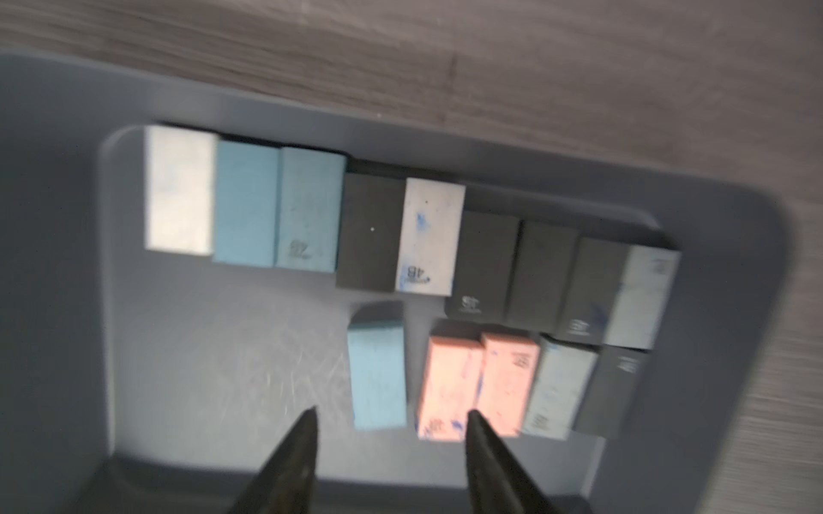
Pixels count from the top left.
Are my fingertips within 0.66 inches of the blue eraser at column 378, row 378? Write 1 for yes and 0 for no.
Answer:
0
